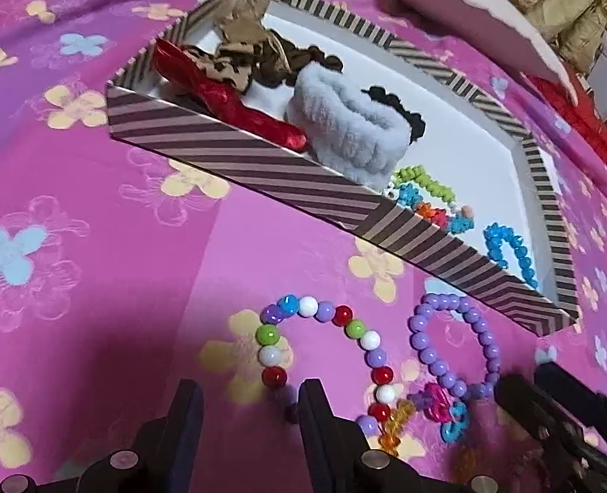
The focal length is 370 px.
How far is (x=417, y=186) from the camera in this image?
0.25 metres

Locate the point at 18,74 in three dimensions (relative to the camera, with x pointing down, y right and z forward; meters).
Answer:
(-0.130, -0.188, 0.179)

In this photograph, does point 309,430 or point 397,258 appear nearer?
point 309,430

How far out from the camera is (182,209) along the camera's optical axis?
176 millimetres

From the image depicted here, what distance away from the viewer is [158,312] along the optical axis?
14.6cm

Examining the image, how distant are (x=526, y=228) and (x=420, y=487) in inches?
12.07

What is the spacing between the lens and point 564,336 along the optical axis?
0.26 metres

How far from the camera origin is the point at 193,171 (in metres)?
0.19

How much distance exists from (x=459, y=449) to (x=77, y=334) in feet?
0.66

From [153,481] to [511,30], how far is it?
0.62 m

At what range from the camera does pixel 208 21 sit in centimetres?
24.4

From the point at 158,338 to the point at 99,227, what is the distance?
61 mm

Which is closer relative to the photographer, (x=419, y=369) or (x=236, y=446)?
(x=236, y=446)

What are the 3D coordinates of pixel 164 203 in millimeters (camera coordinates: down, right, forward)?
(-23, -68, 174)

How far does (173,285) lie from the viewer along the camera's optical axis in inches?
6.11

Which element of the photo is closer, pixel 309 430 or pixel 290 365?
pixel 309 430

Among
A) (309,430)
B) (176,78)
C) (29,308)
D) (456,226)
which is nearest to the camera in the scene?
(309,430)

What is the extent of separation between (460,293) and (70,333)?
220mm

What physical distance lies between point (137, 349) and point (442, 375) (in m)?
0.15

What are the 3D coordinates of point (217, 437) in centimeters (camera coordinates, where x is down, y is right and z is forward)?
(7.6, -3.3, 13.1)

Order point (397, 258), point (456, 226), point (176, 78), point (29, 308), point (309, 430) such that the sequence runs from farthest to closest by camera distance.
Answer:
point (456, 226)
point (397, 258)
point (176, 78)
point (29, 308)
point (309, 430)

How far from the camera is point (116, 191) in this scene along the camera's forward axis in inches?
6.55

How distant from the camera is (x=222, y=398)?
5.49 inches
